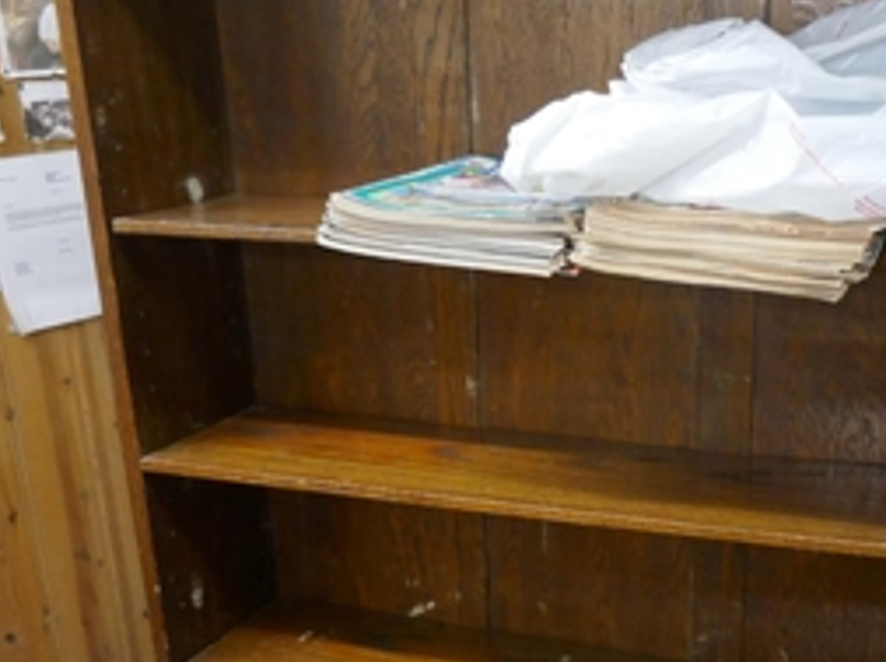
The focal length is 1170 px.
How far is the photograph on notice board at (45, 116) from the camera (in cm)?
240.4
